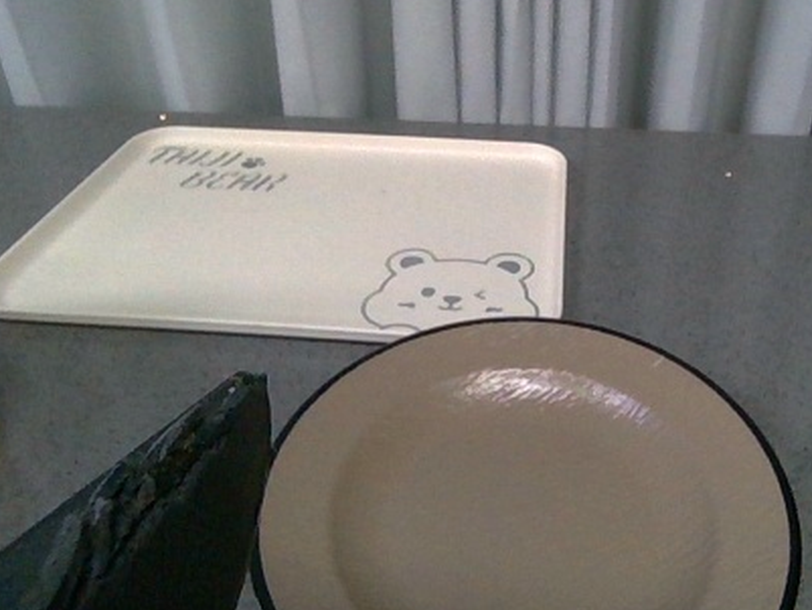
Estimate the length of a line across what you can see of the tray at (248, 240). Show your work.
True size ≈ 37.7 cm
Opposite edges: (41, 220), (564, 248)
Size in the image = sqrt((564 - 41)^2 + (248 - 220)^2) = 524 px
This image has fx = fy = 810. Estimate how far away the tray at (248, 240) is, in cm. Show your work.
Distance = focal length * true size / size in the image = 810 * 37.7 / 524 = 58.3 cm
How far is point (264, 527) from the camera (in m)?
0.320
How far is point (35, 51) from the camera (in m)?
0.740
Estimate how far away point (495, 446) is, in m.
0.400
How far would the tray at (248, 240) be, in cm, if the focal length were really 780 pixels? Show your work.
Distance = focal length * true size / size in the image = 780 * 37.7 / 524 = 56.1 cm
